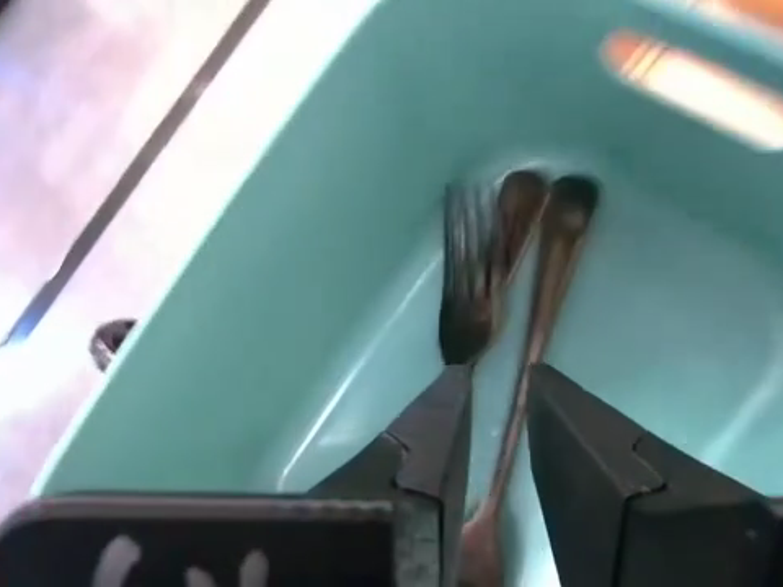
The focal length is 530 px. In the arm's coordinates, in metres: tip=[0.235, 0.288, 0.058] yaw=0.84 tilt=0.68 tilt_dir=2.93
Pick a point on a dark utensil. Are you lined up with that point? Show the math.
Dark utensil: pixel (534, 326)
Going straight down, the gripper lands at: (565, 401)
Error right in the picture ≈ -0.009 m
Error up in the picture ≈ 0.025 m
Picture right, in the arm's axes = (cos(yaw), sin(yaw)) = (cos(0.84), sin(0.84)) = (0.667, 0.745)
Picture up, in the arm's axes = (-sin(yaw), cos(yaw)) = (-0.745, 0.667)
Move = error right × picture right + error up × picture up = -0.009 × (0.667, 0.745) + 0.025 × (-0.745, 0.667) = (-0.025, 0.010) m
Goal = tip + move = (0.235, 0.288) + (-0.025, 0.010) = (0.210, 0.298) m
Distance to move = √((-0.025)² + 0.010²) = 0.027 m
Lined up (within 0.02 m)? 0.027 ≥ 0.02, so no
